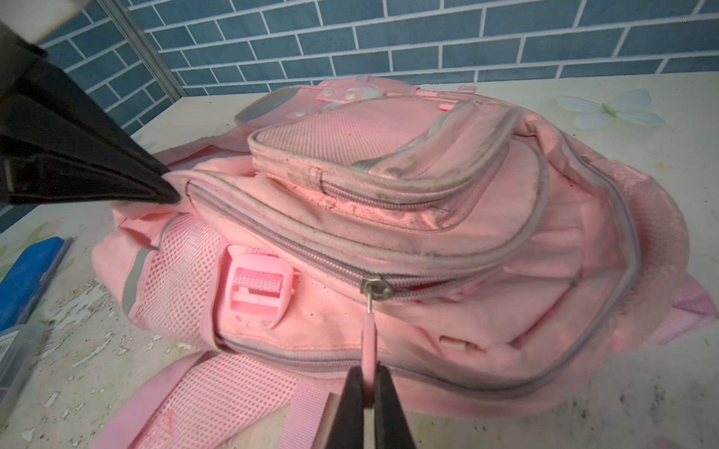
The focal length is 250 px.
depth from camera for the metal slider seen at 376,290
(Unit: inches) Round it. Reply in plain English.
Around 5 in.
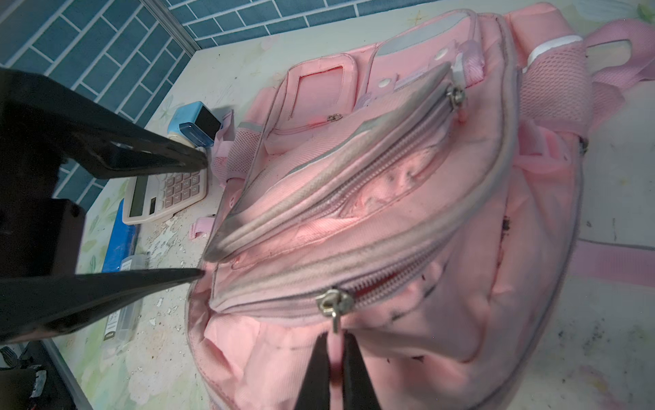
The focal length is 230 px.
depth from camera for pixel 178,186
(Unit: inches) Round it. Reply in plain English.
Around 16 in.
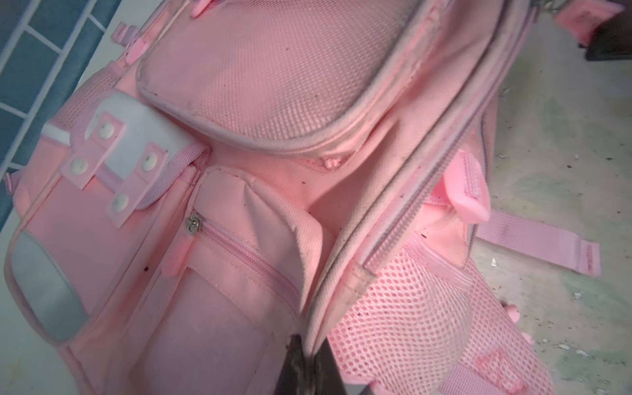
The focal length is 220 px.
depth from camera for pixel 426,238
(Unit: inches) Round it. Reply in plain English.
Around 5 in.
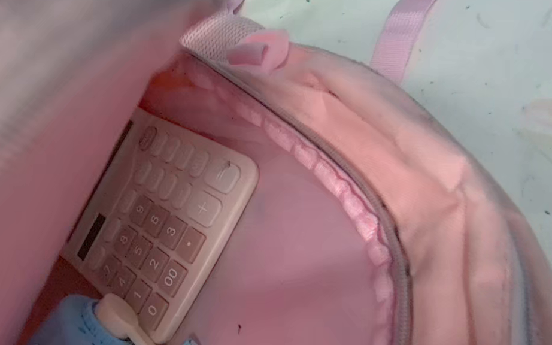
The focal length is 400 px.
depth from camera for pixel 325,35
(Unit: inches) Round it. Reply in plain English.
Around 14 in.
